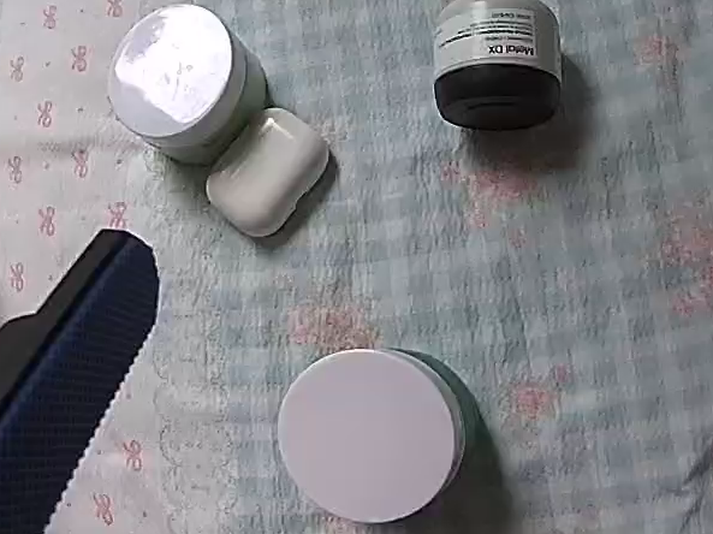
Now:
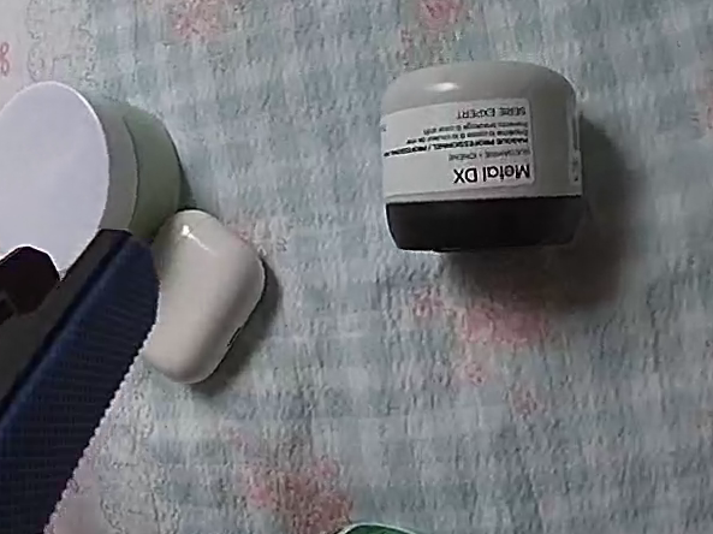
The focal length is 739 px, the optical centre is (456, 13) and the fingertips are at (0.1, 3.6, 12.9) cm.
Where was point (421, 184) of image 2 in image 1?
[465, 57]
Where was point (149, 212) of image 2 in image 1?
[244, 112]
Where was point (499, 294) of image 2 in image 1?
[500, 164]
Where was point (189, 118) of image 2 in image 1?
[278, 49]
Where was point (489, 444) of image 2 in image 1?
[490, 272]
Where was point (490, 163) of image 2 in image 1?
[510, 43]
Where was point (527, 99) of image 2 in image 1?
[532, 12]
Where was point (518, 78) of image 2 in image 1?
[526, 1]
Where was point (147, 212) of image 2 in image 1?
[242, 111]
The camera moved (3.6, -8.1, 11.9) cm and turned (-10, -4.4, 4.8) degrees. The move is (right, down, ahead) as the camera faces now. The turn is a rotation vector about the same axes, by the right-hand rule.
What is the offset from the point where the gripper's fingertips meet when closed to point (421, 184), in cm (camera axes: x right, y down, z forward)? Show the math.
Match in image 1: (465, 57)
Lens distortion: small
With the camera's turn undone = (465, 57) rotated by (10, 4.4, -4.8) degrees = (520, -76)
Disparity in y = -76 - 184 = -260 px
Pixels from centre = -76 - 13 = -89 px
Depth = (focal length · move down - pixels from centre · move ahead) / disparity = (739 · (-8.1) - (-89) · 11.9) / (-260) = (-5985.9 - (-1059.1)) / (-260) = -4926.8 / (-260) = 18.9 cm
Right of the camera = (x - centre x) · depth / focal length = (421 - 456) · 18.9 / 739 = -0.9 cm
Down from the camera = (y - centre y) · depth / focal length = (184 - 13) · 18.9 / 739 = 4.4 cm
From the fingertips = (right, down, depth) - fingertips = (-0.9, 4.4, 18.9) - (0.1, 3.6, 12.9) = (-1.0, 0.8, 6.0) cm
Between the fingers? no
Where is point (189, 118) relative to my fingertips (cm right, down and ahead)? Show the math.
Match in image 1: (278, 49)
Lens distortion: large, but it mostly cancels out here
With the camera's turn undone = (278, 49) rotated by (10, 4.4, -4.8) degrees = (335, -68)
Disparity in y = -68 - 118 = -186 px
Pixels from centre = -68 - 13 = -81 px
Depth = (focal length · move down - pixels from centre · move ahead) / disparity = (739 · (-8.1) - (-81) · 11.9) / (-186) = (-5985.9 - (-963.9)) / (-186) = -5022 / (-186) = 27.0 cm
Right of the camera ≈ -10.3 cm
Down from the camera ≈ 4.1 cm
From the fingertips = (right, down, depth) - fingertips = (-10.3, 4.1, 27.0) - (0.1, 3.6, 12.9) = (-10.4, 0.5, 14.1) cm
Between the fingers? no
